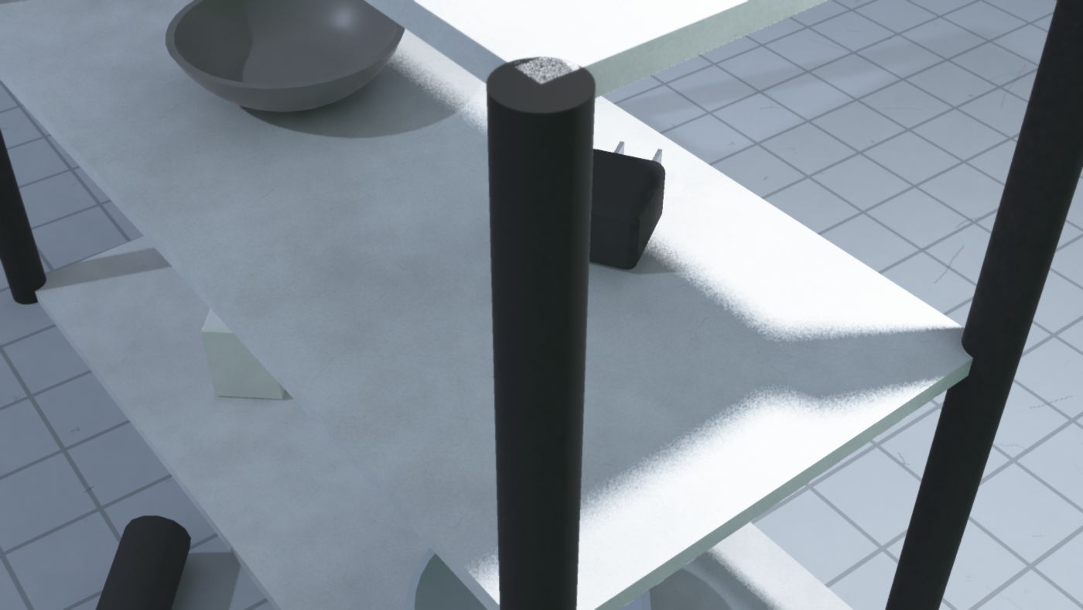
Distance between the plug at pixel (624, 206) and pixel (3, 155) please
Give it in cm.
32.0 centimetres
How far does the bowl at pixel (281, 49) lie from the point of view of this shot in cm?
49.0 centimetres
Is pixel (1048, 330) further back in the scene than the plug at pixel (624, 206)?
yes
Distance from camera to pixel (920, 343): does it exceed 80 centimetres?
no
Find the real distance, not the image one, between the bowl at pixel (281, 49) and pixel (128, 489). Give it in cm.
18.7 centimetres
Pixel (936, 36) closer than pixel (3, 155)?
no
Which is nearest the camera out of pixel (488, 574) and pixel (128, 489)?
pixel (488, 574)
How much distance separates the camera from pixel (285, 497) in cm?
51.7 centimetres
